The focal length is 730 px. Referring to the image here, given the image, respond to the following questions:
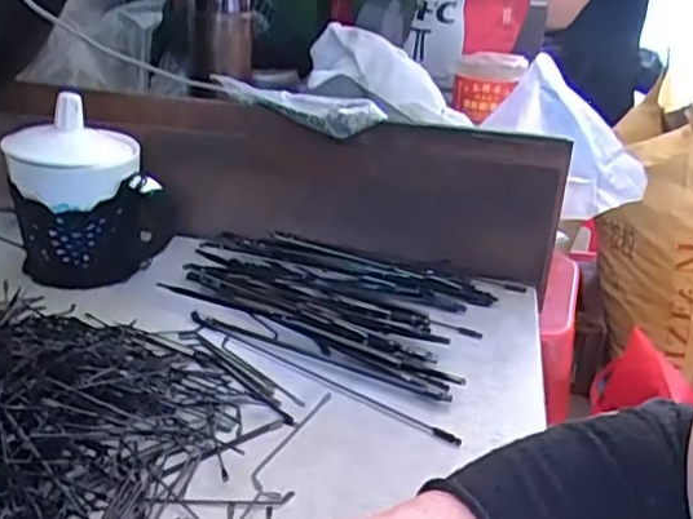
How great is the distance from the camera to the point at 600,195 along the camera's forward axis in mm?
637

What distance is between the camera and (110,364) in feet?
1.361

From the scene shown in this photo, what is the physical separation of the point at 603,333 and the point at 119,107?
1471 millimetres

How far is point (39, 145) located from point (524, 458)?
37.7cm

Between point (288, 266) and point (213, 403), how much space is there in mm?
172

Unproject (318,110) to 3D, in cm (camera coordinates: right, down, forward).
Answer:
(-2.1, -11.1, 54.7)

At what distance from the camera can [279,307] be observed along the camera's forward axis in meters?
0.507

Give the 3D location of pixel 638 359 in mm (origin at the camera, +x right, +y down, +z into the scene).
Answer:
(523, 180, 1337)

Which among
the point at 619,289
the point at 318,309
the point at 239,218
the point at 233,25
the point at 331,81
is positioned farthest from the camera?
the point at 619,289

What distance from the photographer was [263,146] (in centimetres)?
57.4

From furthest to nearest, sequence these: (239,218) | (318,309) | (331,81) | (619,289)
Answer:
(619,289)
(331,81)
(239,218)
(318,309)

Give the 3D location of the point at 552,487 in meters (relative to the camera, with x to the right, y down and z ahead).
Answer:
(0.076, 0.084, 0.274)

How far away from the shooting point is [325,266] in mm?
560

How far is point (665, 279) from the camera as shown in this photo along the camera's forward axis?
1685mm

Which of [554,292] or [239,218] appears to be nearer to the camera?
[239,218]

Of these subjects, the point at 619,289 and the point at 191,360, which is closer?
the point at 191,360

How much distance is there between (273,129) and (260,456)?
0.275 m

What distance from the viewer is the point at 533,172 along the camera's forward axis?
556 millimetres

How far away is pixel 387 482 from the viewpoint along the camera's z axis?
379mm

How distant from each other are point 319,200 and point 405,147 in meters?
0.079

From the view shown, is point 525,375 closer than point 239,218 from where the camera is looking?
Yes

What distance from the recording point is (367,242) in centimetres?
58.7

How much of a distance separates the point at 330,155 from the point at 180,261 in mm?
142
